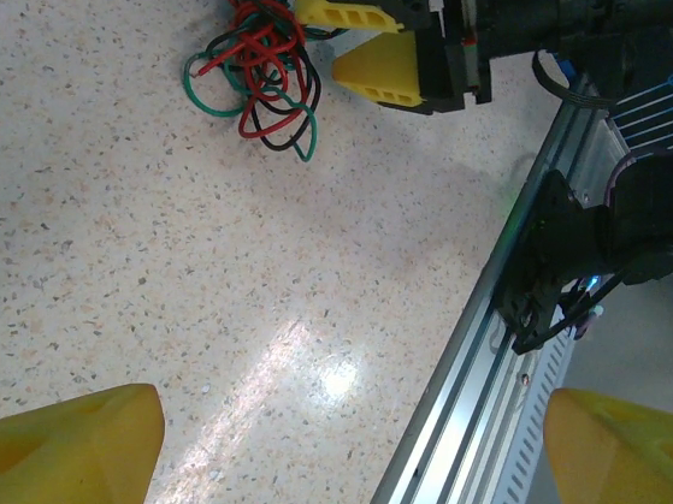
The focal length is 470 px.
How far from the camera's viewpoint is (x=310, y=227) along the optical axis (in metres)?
0.30

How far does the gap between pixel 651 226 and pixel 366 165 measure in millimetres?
216

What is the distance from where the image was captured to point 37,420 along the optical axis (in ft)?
0.25

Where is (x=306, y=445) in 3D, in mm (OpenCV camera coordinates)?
(-17, 109, 267)

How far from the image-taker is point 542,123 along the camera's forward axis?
1.689 feet

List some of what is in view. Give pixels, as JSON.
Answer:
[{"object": "cables", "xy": [255, 61]}]

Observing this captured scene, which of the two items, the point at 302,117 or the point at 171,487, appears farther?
the point at 302,117

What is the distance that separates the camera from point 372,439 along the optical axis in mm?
295

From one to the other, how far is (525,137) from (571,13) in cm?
28.2

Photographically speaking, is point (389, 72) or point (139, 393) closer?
point (139, 393)

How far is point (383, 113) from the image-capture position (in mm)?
358

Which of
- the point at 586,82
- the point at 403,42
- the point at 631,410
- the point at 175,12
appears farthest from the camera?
the point at 586,82

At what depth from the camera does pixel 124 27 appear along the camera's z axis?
248 millimetres

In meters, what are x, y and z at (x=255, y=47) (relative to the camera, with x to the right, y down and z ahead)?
(-0.045, -0.114, 0.258)

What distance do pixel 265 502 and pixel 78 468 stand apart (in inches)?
7.98

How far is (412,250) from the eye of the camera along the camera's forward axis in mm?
349

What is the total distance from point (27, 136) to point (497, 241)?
0.36 metres

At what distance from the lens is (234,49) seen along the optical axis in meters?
0.27
